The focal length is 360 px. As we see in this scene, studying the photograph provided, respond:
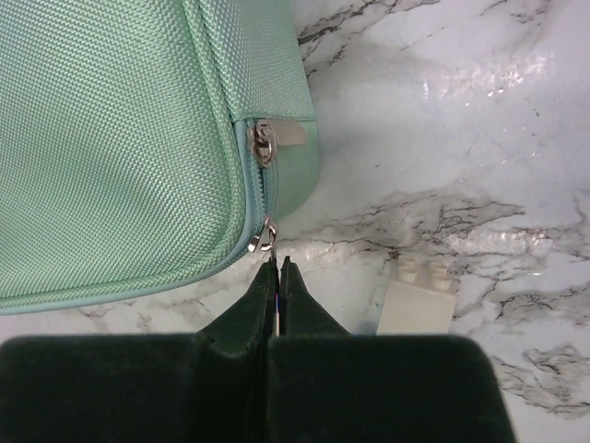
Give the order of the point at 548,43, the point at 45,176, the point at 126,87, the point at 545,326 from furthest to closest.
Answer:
the point at 545,326 > the point at 548,43 > the point at 45,176 > the point at 126,87

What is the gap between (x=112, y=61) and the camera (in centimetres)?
11.0

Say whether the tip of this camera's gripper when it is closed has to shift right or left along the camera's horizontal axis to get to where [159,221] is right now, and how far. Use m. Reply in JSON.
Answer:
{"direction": "left", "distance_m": 0.041}

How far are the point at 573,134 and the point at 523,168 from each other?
0.025 m

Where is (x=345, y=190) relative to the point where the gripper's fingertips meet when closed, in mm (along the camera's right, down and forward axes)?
(32, -38, 51)

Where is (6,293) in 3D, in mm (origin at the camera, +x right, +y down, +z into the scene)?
(-120, 29, 147)

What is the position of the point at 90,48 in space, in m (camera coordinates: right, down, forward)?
(-0.064, -0.054, 0.111)

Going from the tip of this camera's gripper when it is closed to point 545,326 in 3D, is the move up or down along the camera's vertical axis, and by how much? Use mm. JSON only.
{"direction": "down", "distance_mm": 35}

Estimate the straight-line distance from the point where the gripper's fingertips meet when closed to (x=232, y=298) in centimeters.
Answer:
10.1

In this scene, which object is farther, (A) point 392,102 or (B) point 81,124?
(A) point 392,102

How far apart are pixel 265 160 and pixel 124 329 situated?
0.219m

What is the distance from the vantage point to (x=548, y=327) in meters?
0.188

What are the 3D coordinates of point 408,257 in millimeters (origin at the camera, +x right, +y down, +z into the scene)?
(60, 19, 195)

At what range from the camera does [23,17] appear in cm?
11.2

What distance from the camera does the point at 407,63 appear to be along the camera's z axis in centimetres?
17.5

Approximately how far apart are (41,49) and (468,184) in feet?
0.605

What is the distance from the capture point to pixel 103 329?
278 mm

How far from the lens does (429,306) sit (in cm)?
17.1

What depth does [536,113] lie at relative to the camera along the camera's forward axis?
0.166m

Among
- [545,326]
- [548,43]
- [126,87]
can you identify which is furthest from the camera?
[545,326]

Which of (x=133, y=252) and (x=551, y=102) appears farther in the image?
(x=551, y=102)

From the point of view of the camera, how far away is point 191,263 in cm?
12.5

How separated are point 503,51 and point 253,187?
136 millimetres

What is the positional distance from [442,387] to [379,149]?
6.68 inches

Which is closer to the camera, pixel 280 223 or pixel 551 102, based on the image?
pixel 551 102

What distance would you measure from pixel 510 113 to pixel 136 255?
175 millimetres

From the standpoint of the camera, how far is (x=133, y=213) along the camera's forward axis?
0.124 metres
